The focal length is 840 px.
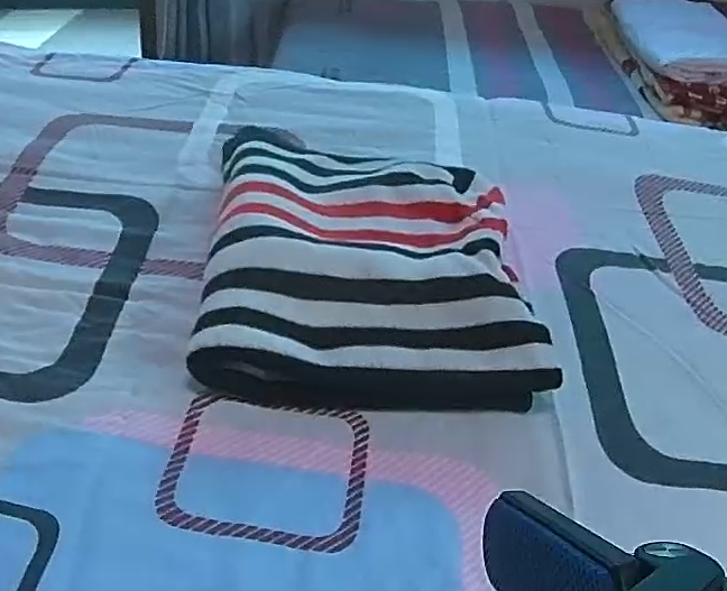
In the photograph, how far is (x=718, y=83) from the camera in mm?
1610

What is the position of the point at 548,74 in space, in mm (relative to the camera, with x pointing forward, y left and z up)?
(1844, -432, 497)

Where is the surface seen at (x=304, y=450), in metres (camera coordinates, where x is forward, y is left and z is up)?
(0.474, 0.033, -0.088)

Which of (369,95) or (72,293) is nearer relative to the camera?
(72,293)

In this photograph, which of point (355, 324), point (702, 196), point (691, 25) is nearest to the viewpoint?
point (355, 324)

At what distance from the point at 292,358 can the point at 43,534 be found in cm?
18.7

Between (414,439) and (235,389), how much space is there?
0.114 meters

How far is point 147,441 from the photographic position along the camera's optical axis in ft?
1.520

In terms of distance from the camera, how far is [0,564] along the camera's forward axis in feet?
1.232

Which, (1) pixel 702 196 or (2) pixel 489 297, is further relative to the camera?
(1) pixel 702 196

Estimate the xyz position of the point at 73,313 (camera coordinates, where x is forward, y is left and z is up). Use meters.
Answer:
(0.548, 0.196, -0.012)

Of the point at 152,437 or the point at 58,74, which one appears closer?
the point at 152,437

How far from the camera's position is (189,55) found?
2163mm

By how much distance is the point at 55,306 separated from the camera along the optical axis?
1.812 feet

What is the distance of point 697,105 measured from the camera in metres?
1.626

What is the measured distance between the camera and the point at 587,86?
1.805m

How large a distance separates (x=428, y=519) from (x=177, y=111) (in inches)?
20.89

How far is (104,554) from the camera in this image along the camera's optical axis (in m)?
0.393

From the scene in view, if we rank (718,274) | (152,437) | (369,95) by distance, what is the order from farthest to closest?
(369,95), (718,274), (152,437)

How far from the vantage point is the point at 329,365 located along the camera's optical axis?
514mm

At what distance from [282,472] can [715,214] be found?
515 millimetres

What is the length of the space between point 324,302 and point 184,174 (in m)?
0.226

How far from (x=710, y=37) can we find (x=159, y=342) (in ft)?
5.333
